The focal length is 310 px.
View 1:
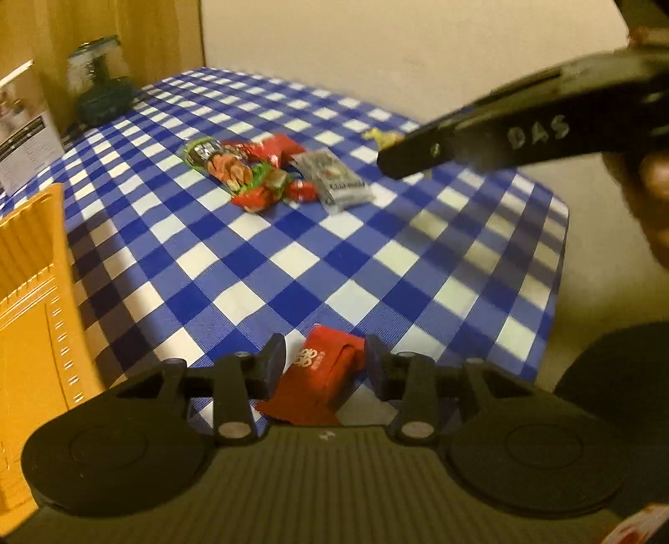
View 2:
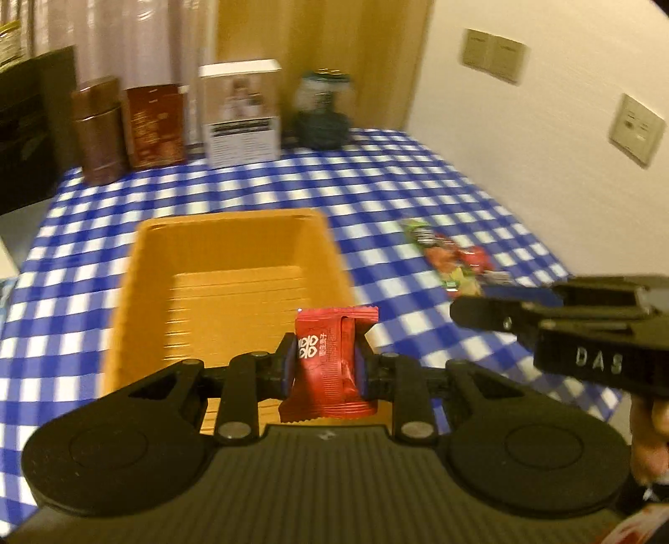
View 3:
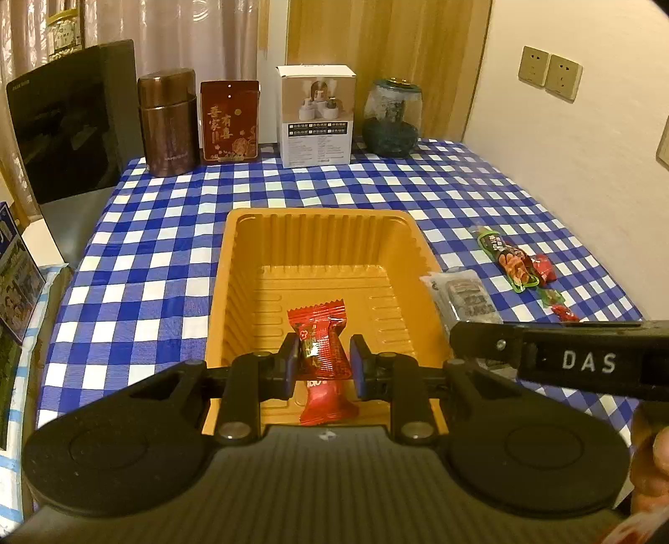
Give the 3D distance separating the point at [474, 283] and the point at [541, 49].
Estimated: 655 millimetres.
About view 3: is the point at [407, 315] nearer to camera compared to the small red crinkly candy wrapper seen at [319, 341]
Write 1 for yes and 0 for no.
0
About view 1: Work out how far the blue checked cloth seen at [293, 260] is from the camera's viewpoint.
Estimated at 234 millimetres.
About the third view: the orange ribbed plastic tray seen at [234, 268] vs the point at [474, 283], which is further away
The orange ribbed plastic tray seen at [234, 268], it's more distant.
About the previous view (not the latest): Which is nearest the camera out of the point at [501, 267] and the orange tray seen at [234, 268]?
The closer one is the orange tray seen at [234, 268].
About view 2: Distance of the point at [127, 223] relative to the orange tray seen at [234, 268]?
About 203 millimetres.
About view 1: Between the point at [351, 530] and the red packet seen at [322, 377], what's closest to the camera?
Should be the point at [351, 530].
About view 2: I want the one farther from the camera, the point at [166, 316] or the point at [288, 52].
The point at [288, 52] is the farther one.
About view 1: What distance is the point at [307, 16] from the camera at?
Maybe 390 millimetres.
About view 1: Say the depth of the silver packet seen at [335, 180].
Maybe 265 millimetres.
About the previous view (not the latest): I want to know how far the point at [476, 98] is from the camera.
That's 544 millimetres.
